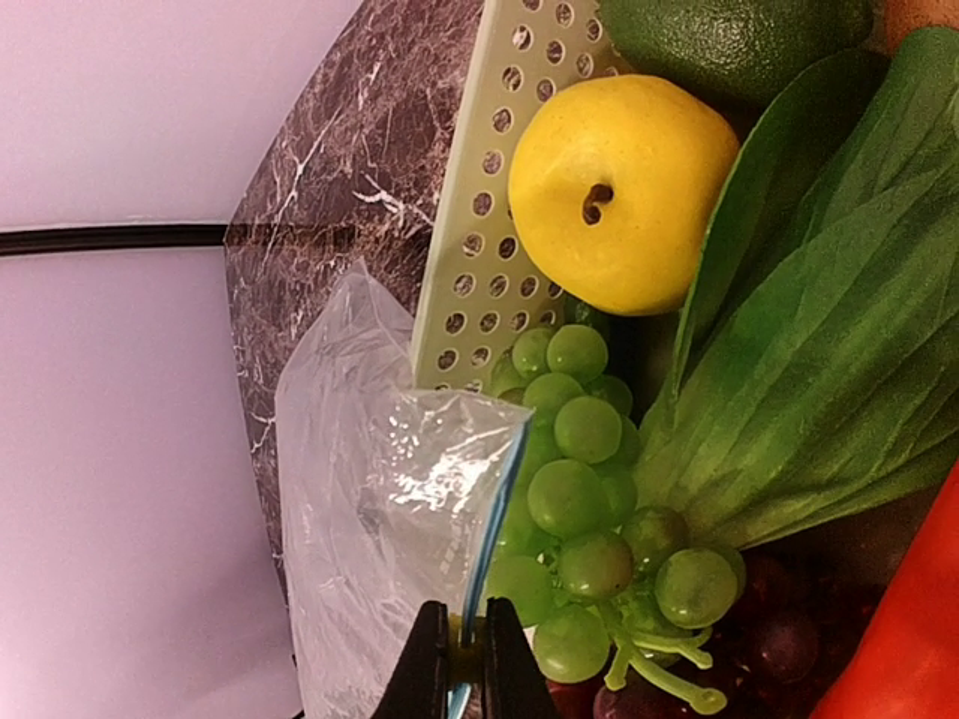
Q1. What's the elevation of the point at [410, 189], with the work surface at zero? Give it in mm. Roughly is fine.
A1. It's 0 mm up.

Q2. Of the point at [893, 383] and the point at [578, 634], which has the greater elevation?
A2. The point at [578, 634] is higher.

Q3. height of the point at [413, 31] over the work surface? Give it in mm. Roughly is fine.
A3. Its height is 0 mm.

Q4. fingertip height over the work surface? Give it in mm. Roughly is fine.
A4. The tips are 131 mm up.

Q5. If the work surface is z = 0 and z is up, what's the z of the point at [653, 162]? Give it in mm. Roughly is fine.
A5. Its height is 69 mm.

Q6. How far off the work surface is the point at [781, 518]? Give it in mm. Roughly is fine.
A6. It's 61 mm up.

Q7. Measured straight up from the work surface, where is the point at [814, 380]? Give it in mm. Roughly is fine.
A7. Its height is 69 mm.

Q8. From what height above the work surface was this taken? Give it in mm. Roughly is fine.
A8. The camera is at 185 mm.

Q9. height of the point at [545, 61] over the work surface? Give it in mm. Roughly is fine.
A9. Its height is 59 mm.

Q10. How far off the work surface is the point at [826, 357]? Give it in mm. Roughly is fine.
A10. Its height is 68 mm.

